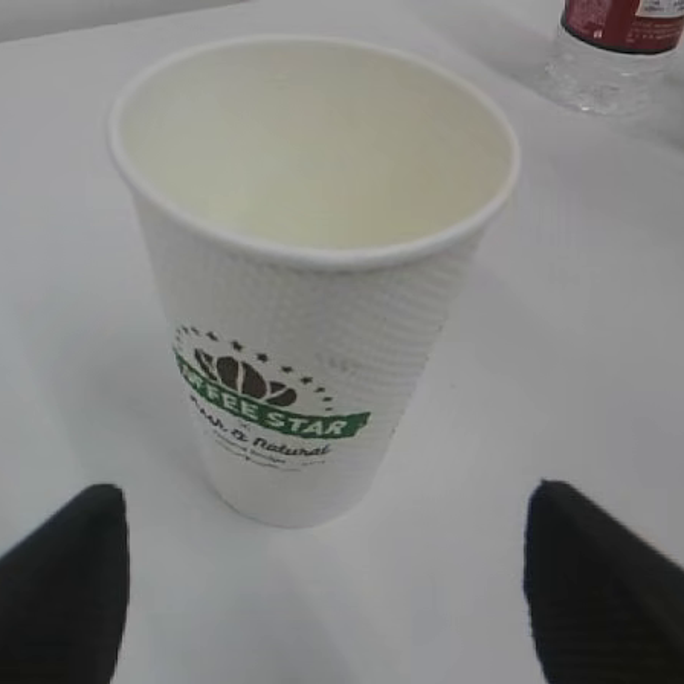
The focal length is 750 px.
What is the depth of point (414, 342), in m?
0.170
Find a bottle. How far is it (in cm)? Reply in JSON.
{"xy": [613, 52], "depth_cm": 38.7}
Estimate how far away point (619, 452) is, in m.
0.255
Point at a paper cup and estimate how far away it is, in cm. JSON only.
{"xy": [318, 182], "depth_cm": 20.9}
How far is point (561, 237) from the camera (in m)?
0.337
